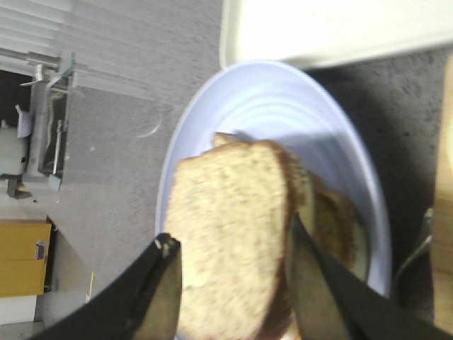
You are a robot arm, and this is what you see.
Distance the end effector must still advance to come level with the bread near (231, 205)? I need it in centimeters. 5.9 centimeters
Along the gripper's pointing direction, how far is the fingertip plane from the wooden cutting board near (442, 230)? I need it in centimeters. 2.1 centimeters
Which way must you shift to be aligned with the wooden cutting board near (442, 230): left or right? right
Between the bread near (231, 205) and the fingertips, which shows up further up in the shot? the bread near (231, 205)
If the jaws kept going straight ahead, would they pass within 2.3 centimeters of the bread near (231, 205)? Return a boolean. true
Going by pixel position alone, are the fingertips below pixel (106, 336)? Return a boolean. false
